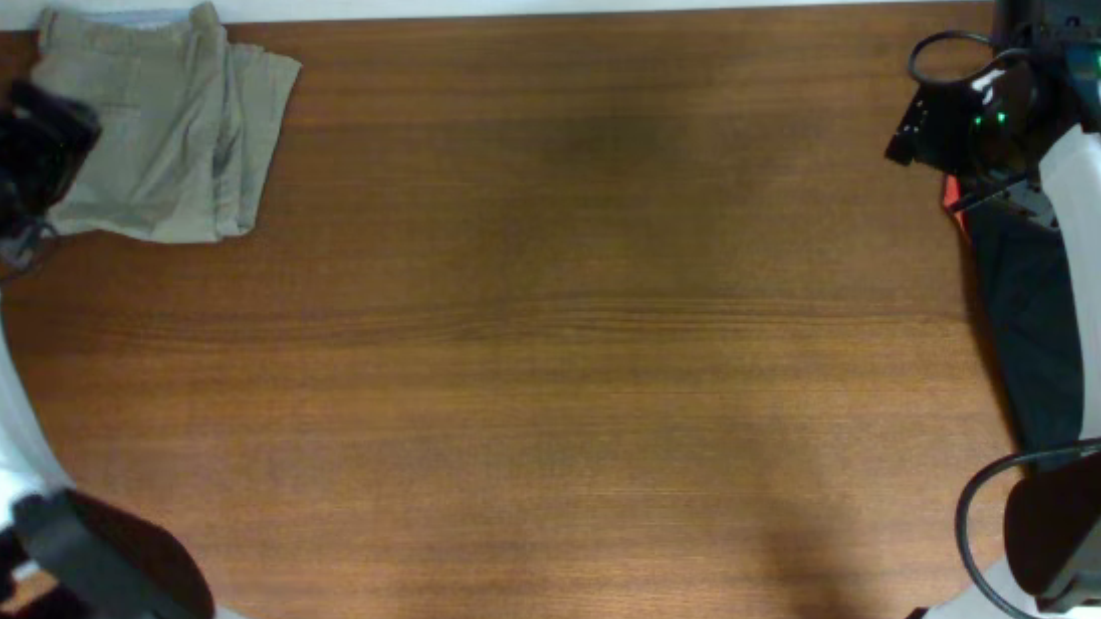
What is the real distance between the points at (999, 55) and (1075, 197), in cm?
14.5
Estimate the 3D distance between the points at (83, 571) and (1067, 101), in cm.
55.5
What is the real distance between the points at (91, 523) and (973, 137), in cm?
59.5
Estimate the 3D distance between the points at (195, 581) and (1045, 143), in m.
0.536
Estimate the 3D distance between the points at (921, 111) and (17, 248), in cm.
69.5
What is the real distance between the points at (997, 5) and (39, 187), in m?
0.687
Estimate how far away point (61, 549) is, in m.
0.417
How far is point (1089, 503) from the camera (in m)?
0.441
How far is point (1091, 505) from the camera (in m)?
0.439
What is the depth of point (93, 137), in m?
0.681
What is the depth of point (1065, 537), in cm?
46.3
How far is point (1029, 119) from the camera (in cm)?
53.1
